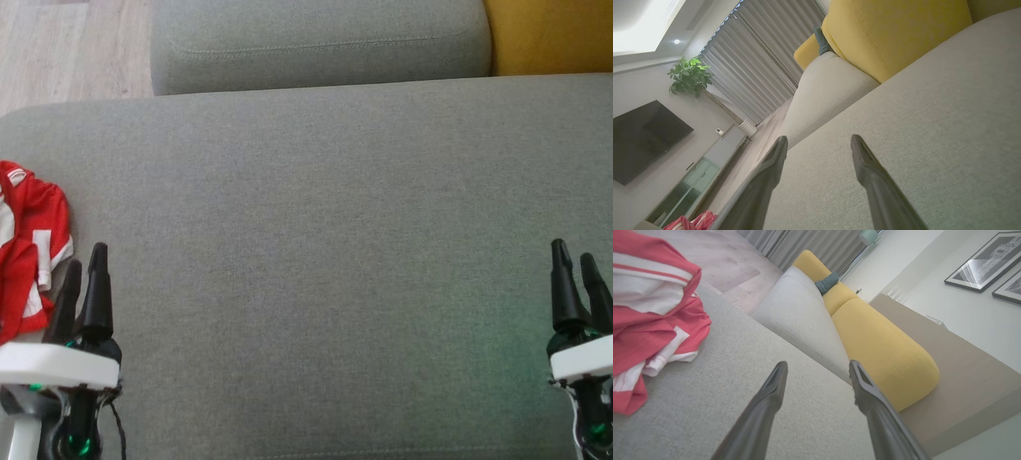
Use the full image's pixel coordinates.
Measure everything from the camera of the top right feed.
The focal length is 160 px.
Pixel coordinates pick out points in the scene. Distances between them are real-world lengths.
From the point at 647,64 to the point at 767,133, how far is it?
8.304 feet

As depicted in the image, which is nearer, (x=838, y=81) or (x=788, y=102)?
(x=838, y=81)

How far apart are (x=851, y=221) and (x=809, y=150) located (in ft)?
0.75

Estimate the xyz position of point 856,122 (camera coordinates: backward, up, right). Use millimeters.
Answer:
(-351, 12, 88)

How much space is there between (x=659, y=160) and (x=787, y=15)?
336.6 cm

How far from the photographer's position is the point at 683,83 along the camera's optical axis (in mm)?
2923

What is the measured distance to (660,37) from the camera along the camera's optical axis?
2668mm

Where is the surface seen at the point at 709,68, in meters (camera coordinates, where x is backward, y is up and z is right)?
(-3.625, 1.405, -2.552)

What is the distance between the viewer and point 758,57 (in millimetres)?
3560

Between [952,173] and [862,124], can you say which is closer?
[952,173]

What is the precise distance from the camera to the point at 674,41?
301.8cm

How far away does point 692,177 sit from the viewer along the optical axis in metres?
2.01

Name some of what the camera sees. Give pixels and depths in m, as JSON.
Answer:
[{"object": "plant", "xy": [690, 75], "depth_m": 2.897}]

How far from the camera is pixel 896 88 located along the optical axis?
349 mm

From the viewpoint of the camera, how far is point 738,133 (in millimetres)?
3107

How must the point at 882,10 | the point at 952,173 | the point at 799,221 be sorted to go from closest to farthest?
1. the point at 952,173
2. the point at 799,221
3. the point at 882,10

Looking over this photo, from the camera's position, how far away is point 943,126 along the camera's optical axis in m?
0.20

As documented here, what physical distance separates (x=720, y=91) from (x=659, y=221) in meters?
3.15
